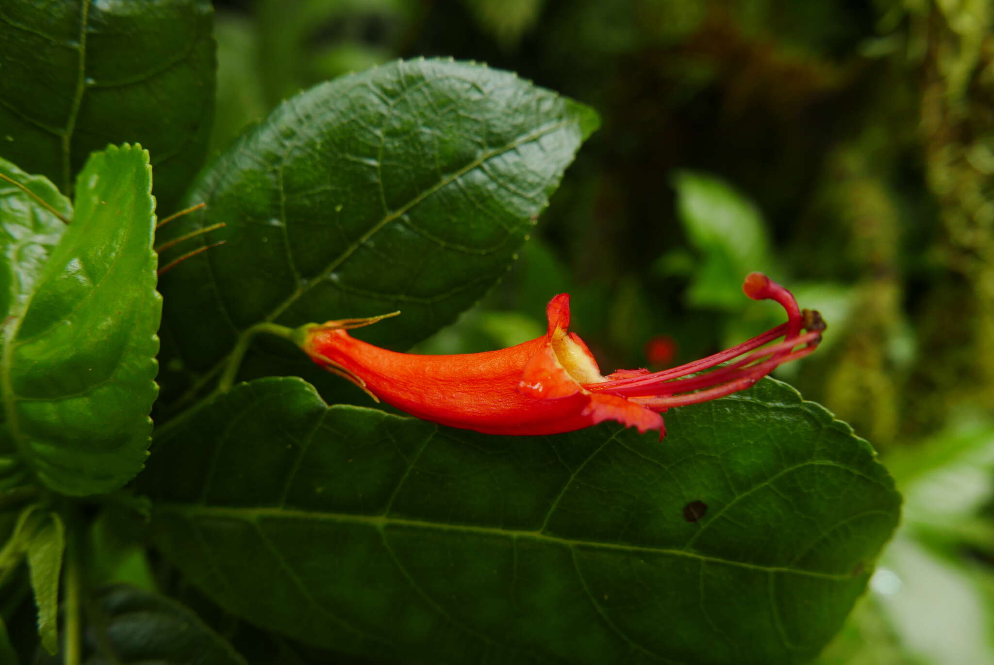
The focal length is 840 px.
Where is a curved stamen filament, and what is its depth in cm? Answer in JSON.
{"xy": [707, 376], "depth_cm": 8.6}
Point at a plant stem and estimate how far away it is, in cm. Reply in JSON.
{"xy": [244, 348], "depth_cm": 11.0}
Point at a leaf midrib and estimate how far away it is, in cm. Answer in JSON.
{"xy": [493, 532], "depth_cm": 9.6}
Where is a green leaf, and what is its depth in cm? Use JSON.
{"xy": [371, 203], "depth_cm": 10.5}
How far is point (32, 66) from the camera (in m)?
0.10
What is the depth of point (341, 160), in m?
0.10
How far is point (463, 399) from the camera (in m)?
0.09
